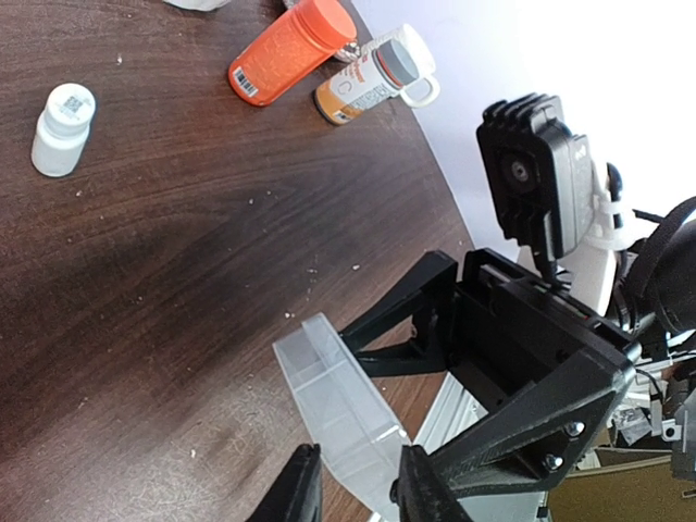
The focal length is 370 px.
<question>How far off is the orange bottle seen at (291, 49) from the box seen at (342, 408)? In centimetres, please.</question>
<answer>About 25.5 centimetres.</answer>
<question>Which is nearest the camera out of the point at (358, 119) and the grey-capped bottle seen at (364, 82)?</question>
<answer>The grey-capped bottle seen at (364, 82).</answer>
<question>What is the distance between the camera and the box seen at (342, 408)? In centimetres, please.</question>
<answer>About 10.8 centimetres.</answer>
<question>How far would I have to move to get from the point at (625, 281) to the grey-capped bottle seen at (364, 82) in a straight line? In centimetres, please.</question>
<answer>About 29.7 centimetres.</answer>
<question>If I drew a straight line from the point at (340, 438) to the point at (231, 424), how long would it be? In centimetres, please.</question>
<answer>About 13.1 centimetres.</answer>
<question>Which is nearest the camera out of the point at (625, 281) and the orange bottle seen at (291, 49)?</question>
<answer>The point at (625, 281).</answer>
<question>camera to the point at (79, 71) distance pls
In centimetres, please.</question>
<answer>About 16.9 centimetres.</answer>
